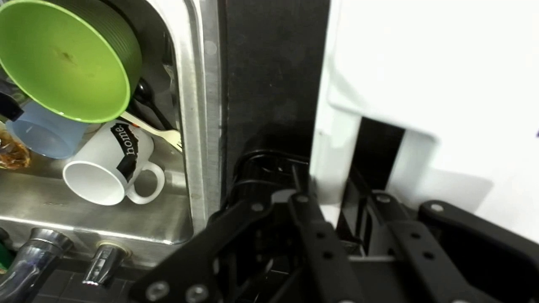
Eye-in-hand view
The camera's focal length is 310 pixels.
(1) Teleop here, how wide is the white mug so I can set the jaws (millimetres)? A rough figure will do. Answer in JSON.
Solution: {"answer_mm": 127}
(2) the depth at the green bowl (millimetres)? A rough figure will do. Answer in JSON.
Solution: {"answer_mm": 363}
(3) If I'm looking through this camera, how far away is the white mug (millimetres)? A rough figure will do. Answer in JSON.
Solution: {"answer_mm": 414}
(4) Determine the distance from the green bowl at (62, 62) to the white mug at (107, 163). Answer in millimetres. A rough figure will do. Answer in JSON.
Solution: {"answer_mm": 133}
